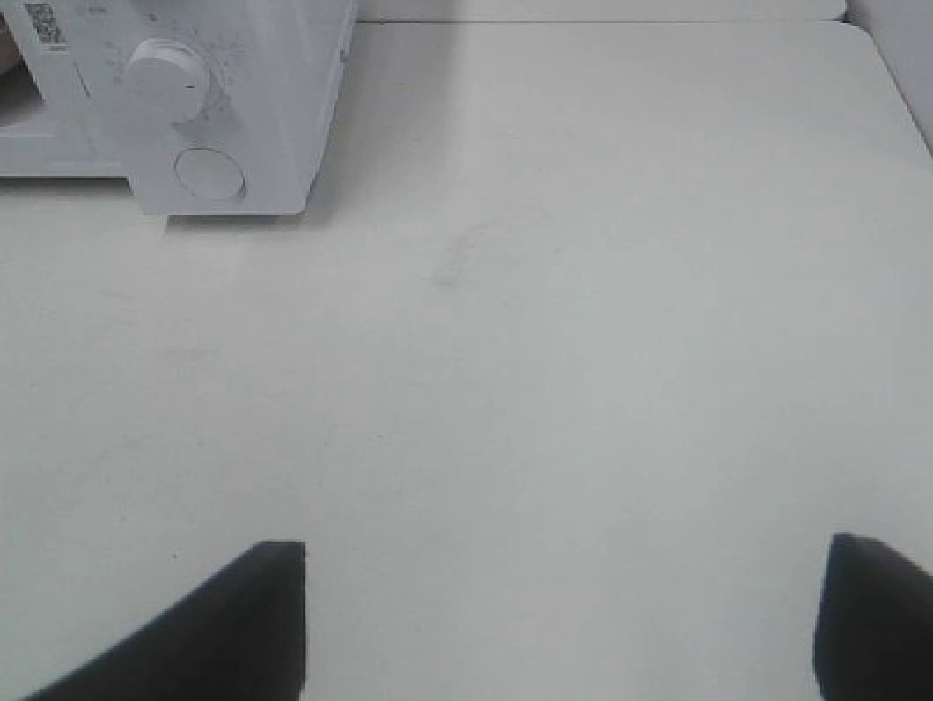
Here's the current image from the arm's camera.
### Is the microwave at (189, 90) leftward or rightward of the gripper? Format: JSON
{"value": "left"}

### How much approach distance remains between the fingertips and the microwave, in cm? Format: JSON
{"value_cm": 35.2}

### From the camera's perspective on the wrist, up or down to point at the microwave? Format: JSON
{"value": "up"}

